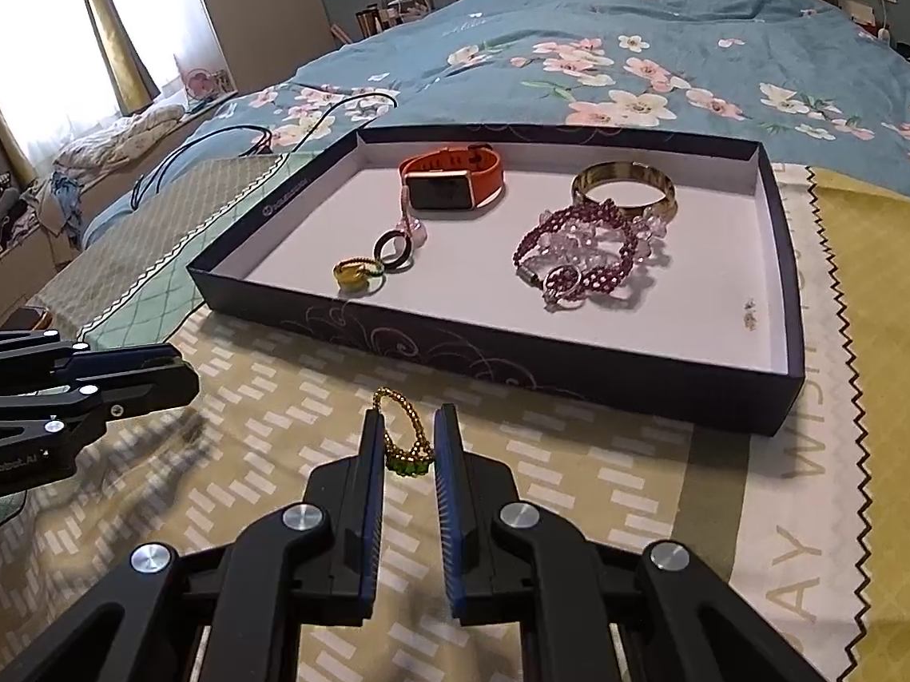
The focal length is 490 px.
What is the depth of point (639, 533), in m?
0.126
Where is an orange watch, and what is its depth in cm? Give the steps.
Pixel: (453, 177)
Edge pixels: (404, 185), (503, 173)
Span in the image = √((503 - 404)² + (185 - 173)²) = 100 px
Physical span ≈ 6.0 cm
Depth = focal length × physical span / span in the image = 490 × 6.0 / 100 = 29.4 cm
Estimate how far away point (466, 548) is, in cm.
6.9
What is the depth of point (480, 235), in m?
0.266
